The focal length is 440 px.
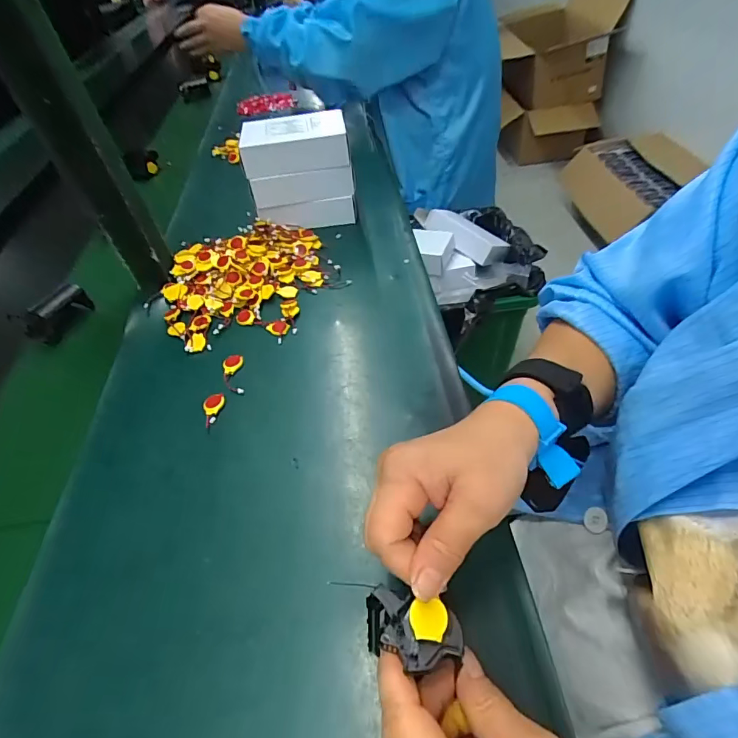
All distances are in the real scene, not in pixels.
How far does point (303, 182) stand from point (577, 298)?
0.41m

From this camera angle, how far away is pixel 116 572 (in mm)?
328

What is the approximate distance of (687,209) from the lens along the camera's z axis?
0.926ft

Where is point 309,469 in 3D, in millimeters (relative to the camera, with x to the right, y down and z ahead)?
(-50, 85, 372)

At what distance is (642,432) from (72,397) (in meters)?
0.60

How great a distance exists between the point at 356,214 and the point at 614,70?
7.085 ft

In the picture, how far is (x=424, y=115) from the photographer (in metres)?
0.94

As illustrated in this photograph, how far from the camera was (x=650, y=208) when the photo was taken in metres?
1.55

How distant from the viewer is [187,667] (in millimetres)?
282

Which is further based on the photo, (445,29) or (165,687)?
(445,29)

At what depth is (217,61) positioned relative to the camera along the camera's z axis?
1.36 metres

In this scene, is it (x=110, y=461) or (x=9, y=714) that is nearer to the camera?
(x=9, y=714)

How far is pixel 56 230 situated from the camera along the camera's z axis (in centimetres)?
84.8

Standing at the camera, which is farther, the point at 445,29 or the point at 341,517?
the point at 445,29

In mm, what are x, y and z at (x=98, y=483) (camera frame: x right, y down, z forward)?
(-231, 98, 375)

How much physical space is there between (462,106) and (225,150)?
0.53 metres

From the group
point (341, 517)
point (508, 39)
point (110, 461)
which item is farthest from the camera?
point (508, 39)

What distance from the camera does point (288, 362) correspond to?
0.45m

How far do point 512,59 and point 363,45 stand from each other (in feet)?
4.80

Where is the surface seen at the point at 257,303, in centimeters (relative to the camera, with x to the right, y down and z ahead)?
(-13.1, -7.8, 51.7)

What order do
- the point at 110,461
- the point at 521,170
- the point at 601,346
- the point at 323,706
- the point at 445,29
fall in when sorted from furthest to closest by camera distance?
the point at 521,170 → the point at 445,29 → the point at 110,461 → the point at 601,346 → the point at 323,706

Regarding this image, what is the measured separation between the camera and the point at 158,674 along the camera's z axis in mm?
281

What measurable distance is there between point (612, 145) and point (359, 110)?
4.451 ft
